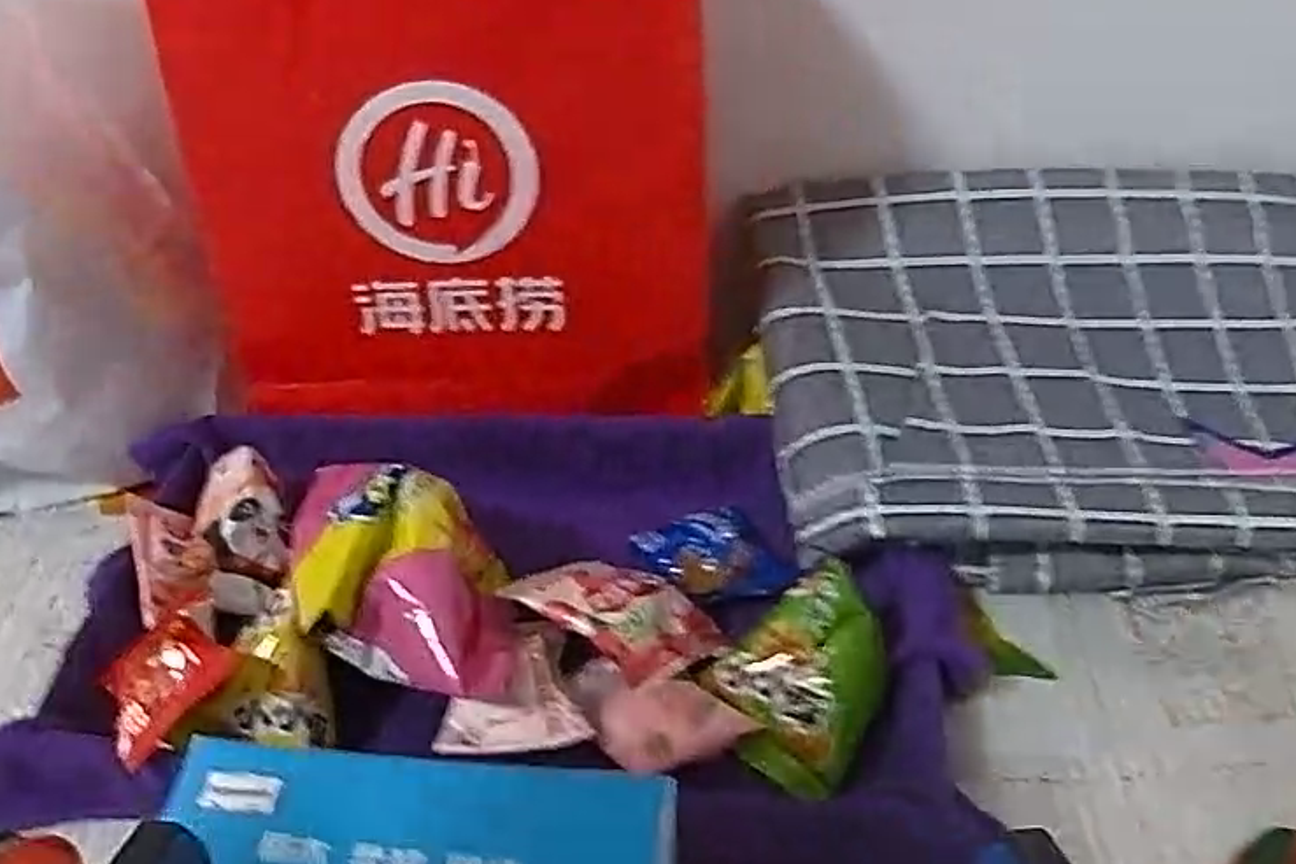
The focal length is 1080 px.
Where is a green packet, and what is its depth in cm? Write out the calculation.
Pixel: (800, 670)
Edge pixels: (742, 757), (878, 625)
Apparent span = √((878 − 742)² + (757 − 625)²) = 190 px
True span ≈ 6.7 cm
Depth = focal length × true span / apparent span = 1080 × 6.7 / 190 = 38.1 cm
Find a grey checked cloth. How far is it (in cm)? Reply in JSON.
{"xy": [1054, 377], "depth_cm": 46.1}
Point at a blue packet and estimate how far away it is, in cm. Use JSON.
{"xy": [712, 551], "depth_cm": 44.3}
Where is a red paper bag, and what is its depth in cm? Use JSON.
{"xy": [441, 100], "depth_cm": 40.3}
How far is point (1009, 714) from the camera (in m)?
0.389
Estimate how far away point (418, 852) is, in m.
0.293
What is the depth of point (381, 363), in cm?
49.4
